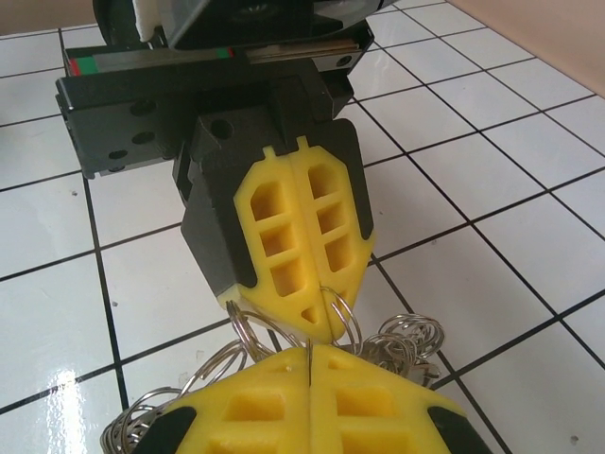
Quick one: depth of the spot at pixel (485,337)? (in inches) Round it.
Around 11 inches.
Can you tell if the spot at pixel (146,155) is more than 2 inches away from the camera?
yes
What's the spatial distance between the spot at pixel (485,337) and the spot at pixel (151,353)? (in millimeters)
Roughly 233 millimeters in a straight line.
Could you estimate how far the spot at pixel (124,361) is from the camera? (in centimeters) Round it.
Roughly 24 centimeters from the viewpoint.
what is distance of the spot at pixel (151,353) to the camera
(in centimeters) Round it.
Roughly 25 centimeters from the viewpoint.
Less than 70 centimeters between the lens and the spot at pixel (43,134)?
yes
